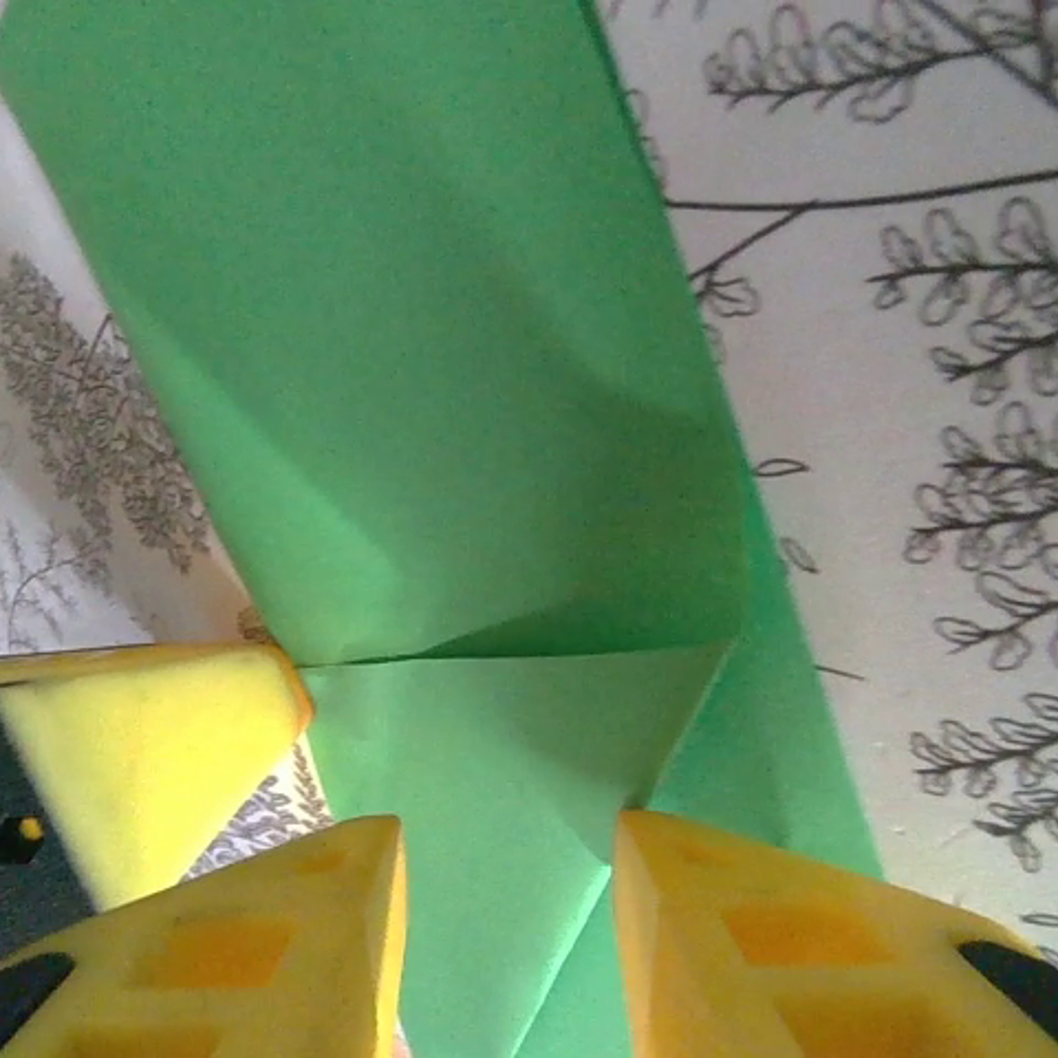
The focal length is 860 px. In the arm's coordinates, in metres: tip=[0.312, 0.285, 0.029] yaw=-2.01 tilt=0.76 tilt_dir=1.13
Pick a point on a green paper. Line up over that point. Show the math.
Green paper: pixel (505, 761)
Spot straight below the gripper: (585, 794)
Error right in the image ≈ -0.011 m
Error up in the image ≈ -0.002 m
Image right, in the arm's axes = (cos(yaw), sin(yaw)) = (cos(-2.01), sin(-2.01)) = (-0.425, -0.905)
Image up, in the arm's axes = (-sin(yaw), cos(yaw)) = (0.905, -0.425)
Move = error right · image right + error up · image up = -0.011 · (-0.425, -0.905) + (-0.002) · (0.905, -0.425) = (0.003, 0.011) m
Goal = tip + move = (0.312, 0.285) + (0.003, 0.011) = (0.315, 0.296) m
Length of the move = √(0.003² + 0.011²) = 0.011 m
Lined up before the move (within 0.02 m)? 0.011 < 0.02, so yes
